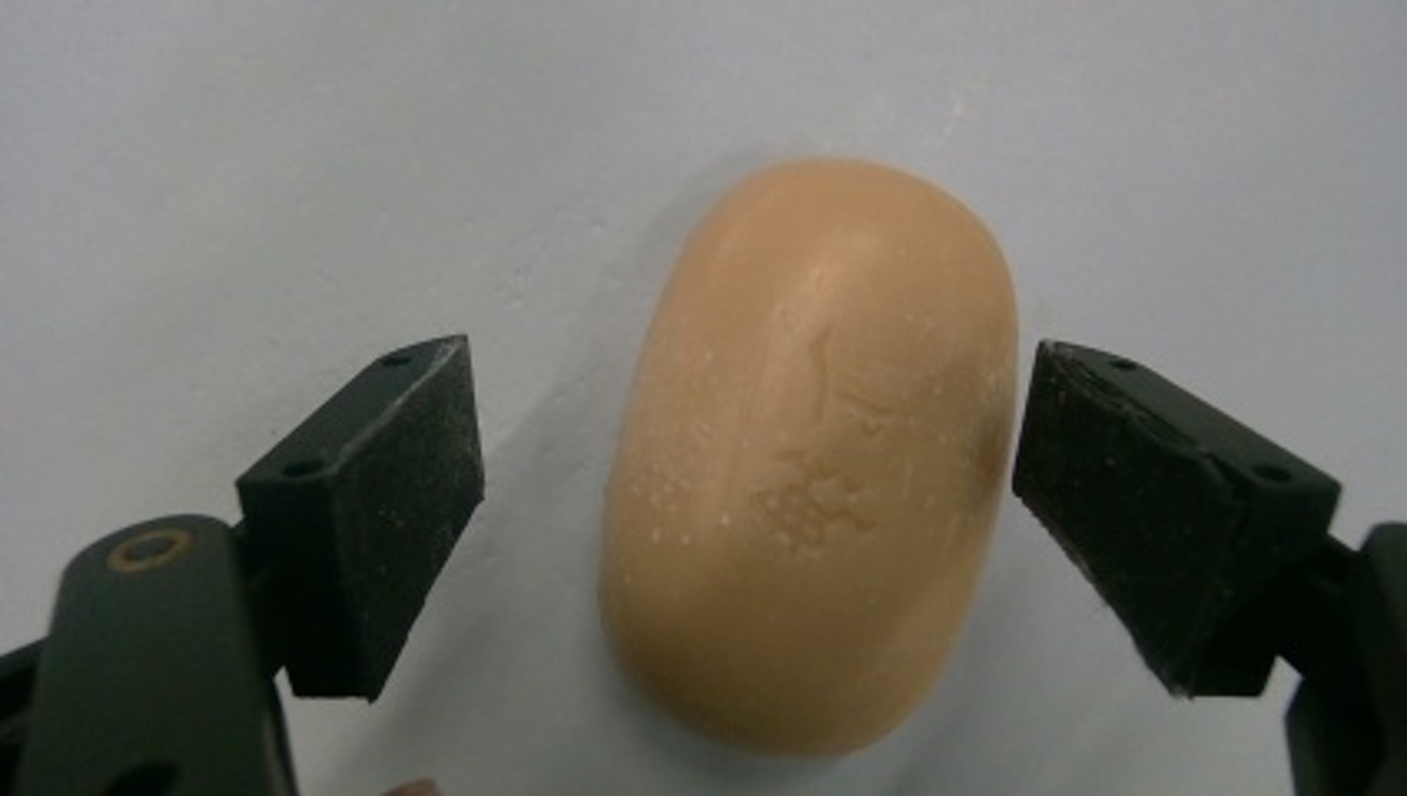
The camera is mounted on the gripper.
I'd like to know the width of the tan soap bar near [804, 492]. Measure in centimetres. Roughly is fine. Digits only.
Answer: 5
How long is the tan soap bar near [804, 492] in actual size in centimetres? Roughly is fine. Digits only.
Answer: 9
